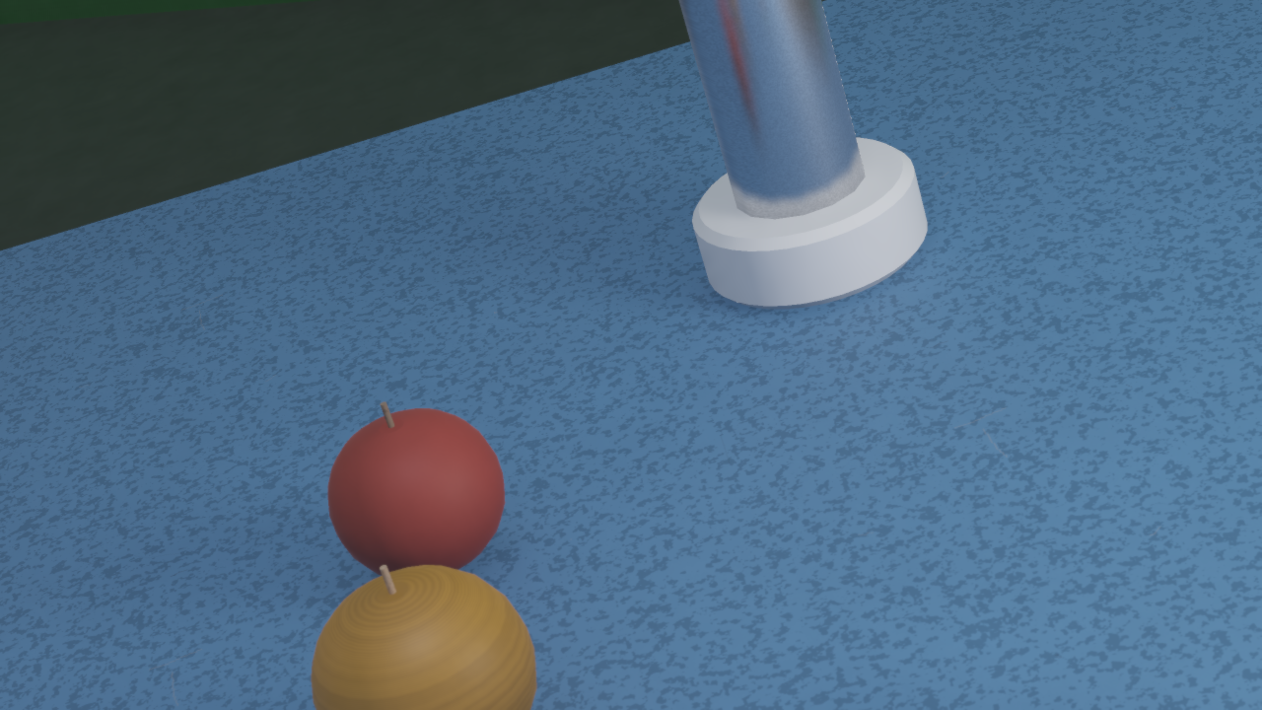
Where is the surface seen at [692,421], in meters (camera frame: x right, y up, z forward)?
(0.025, -0.027, 1.036)

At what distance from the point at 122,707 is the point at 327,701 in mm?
155

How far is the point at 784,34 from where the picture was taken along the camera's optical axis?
1.055 meters

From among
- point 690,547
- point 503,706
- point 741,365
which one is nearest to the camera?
point 503,706

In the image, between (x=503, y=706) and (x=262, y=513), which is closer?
(x=503, y=706)

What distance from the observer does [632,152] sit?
128.8 centimetres

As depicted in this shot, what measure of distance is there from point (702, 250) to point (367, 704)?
0.347m

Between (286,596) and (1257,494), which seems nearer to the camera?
(1257,494)

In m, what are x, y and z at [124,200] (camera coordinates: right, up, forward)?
(-0.629, 0.192, 3.185)

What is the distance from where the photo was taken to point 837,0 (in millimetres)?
1391

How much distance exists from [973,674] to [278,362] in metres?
0.454

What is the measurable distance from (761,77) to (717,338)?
113 millimetres

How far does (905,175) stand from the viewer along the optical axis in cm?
110.2

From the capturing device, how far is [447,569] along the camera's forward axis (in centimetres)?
86.2

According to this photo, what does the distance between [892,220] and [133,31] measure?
284.3 cm

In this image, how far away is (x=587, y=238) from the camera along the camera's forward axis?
3.984 ft

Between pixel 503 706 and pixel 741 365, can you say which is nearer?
pixel 503 706

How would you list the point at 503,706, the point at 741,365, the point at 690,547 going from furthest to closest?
the point at 741,365 > the point at 690,547 > the point at 503,706

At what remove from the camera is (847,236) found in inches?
42.38

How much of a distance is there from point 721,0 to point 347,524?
26.8cm

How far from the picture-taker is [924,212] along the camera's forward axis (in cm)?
112.0

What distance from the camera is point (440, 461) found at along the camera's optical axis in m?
0.952

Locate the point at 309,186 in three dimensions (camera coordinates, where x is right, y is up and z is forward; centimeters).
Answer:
(-17.1, 8.9, 136.4)
